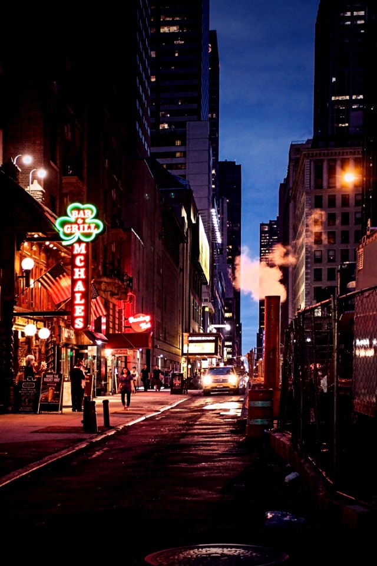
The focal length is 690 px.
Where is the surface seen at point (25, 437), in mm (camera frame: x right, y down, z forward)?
(-3540, 3336, 14875)

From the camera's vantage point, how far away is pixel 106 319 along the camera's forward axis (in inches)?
1721

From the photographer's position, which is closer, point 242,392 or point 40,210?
point 40,210

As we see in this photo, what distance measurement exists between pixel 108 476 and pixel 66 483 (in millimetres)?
753

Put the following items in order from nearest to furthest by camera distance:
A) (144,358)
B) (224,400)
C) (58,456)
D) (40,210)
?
(58,456) < (40,210) < (224,400) < (144,358)

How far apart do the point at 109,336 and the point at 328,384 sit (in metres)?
29.7

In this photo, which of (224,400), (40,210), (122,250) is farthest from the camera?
(122,250)

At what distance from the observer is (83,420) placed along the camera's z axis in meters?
16.6

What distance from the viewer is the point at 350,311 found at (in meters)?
18.2

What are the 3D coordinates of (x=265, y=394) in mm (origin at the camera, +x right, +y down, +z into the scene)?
(1628, 2347, 14438)

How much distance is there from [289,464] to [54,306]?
2119cm

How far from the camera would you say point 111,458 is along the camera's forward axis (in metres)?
11.9

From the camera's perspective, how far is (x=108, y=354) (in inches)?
1656

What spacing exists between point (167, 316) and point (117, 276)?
32832 mm

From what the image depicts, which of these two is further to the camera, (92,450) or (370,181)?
(370,181)

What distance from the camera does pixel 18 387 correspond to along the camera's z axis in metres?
22.6

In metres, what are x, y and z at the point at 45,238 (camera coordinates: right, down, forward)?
(-5.31, -1.65, 25.53)

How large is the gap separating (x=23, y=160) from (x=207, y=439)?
57.0 ft

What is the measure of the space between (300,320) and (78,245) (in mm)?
18887

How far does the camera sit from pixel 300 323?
991 cm

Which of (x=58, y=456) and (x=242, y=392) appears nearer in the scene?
(x=58, y=456)

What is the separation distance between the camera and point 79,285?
28.0 metres

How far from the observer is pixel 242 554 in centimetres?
536
